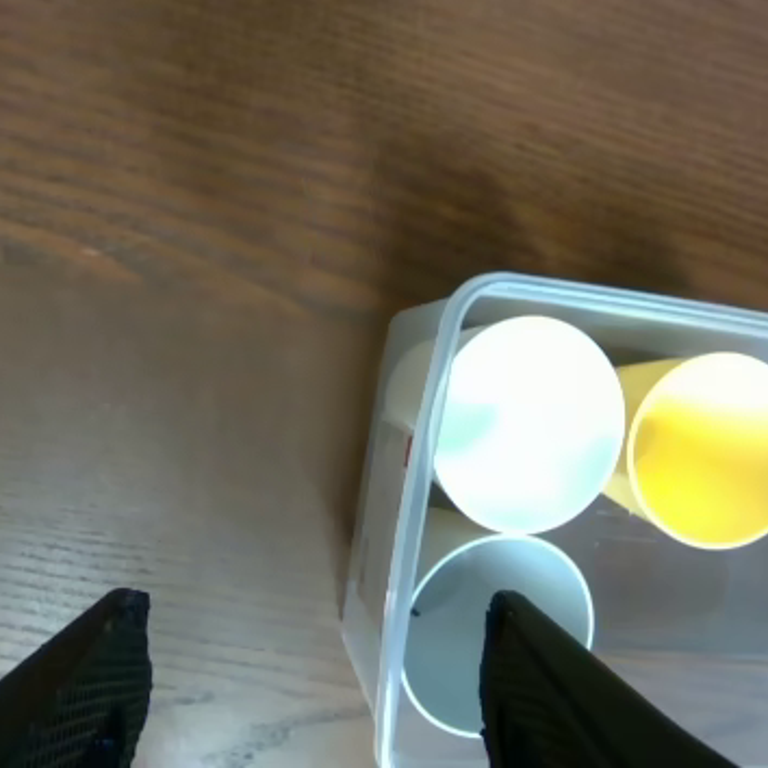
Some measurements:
Which side would I find the white cup near [528, 443] on relative to my fingers, left or right?
Right
find the forward offset of the white cup near [528, 443] from the fingertips along the gripper's pointing direction
6.0 inches
left/right distance from the fingertips to the yellow cup near [712, 474]
6.8 inches to the right
Quick check: fingertips to the yellow cup near [712, 474], along the approach axis, how far?
7.0 inches
